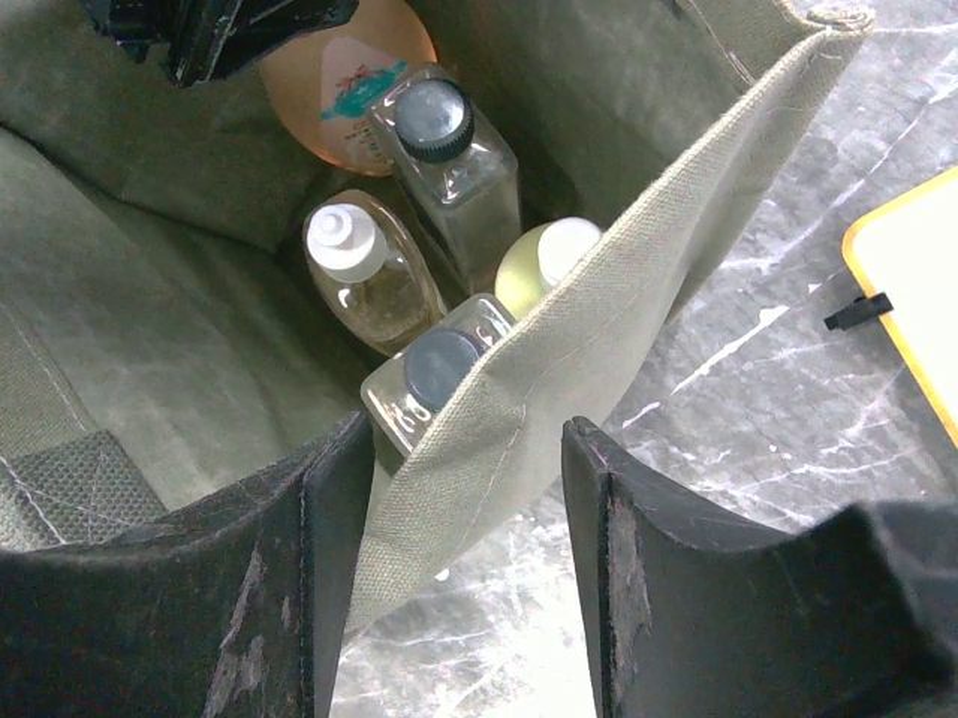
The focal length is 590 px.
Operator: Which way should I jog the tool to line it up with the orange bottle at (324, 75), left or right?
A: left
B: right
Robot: A
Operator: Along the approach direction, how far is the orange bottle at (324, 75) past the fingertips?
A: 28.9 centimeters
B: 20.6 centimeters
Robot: B
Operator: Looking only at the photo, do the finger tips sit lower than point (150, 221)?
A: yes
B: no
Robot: A
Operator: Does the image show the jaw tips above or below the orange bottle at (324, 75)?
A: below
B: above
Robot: A
